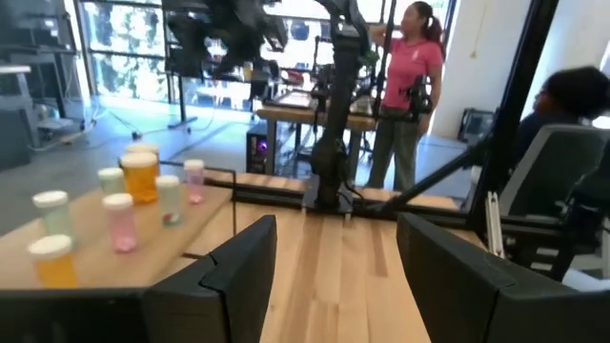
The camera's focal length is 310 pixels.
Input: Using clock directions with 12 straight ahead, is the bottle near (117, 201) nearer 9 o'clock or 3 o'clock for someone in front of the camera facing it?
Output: 3 o'clock
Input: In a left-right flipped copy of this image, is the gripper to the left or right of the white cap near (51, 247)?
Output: left
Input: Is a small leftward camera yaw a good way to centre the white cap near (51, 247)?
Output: yes
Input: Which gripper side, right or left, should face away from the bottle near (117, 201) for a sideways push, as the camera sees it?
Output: right
